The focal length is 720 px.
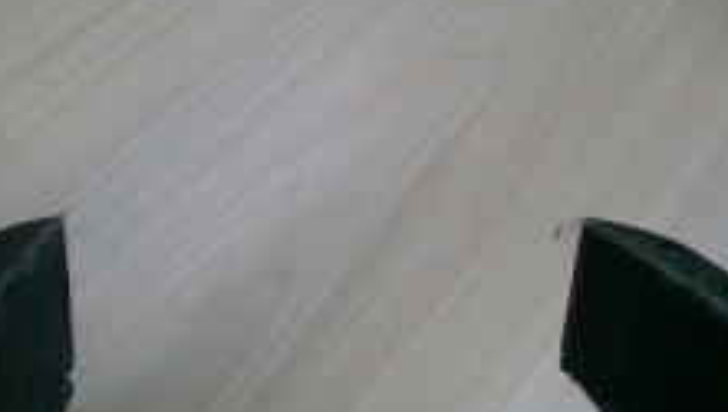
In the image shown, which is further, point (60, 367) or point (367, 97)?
point (367, 97)

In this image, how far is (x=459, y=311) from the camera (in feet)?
0.880

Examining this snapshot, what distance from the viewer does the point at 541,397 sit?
0.856 feet

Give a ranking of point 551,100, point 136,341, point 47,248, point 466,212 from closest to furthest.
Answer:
point 47,248 → point 136,341 → point 466,212 → point 551,100

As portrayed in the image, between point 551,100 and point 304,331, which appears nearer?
point 304,331

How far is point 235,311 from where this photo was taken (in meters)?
0.249

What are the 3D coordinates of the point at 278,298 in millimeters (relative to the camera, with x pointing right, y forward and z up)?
(-31, 255, -33)

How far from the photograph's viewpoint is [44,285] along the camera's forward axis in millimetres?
84

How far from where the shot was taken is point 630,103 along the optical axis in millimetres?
329

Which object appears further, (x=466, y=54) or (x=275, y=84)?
(x=466, y=54)

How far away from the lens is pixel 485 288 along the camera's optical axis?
27.5 cm

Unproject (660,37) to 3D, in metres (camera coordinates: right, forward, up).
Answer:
(0.134, 0.352, 0.077)

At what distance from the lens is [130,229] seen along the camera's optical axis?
9.99 inches

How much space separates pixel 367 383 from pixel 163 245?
0.088 meters

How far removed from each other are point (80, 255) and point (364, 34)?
0.154 meters

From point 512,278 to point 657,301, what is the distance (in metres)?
0.193

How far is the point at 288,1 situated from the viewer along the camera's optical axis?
1.039 feet

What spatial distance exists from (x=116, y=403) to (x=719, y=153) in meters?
0.266

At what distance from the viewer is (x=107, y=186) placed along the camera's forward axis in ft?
0.850

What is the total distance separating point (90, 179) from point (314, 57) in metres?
0.108

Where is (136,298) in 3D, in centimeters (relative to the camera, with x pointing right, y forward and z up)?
(-8.0, 24.4, -3.3)

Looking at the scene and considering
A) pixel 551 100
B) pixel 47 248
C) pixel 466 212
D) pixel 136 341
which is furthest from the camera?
pixel 551 100

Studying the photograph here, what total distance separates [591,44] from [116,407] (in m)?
0.256
